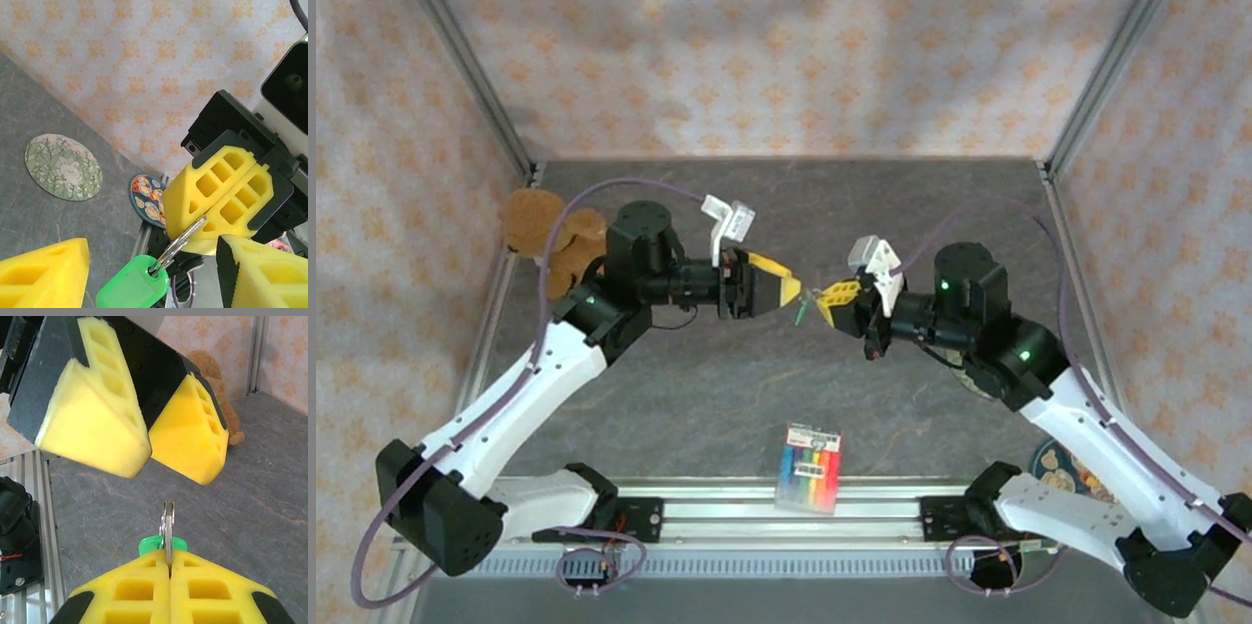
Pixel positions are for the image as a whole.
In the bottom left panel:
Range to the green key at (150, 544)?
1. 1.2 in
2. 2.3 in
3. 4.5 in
3. 4.5 in
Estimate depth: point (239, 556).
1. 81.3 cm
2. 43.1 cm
2. 43.1 cm
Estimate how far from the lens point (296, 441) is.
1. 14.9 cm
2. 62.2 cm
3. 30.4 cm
2. 62.2 cm
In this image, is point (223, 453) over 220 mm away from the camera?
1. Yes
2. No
2. No
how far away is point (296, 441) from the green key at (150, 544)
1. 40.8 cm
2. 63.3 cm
2. 63.3 cm
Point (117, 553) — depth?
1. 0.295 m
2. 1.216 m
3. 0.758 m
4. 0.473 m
4. 0.473 m
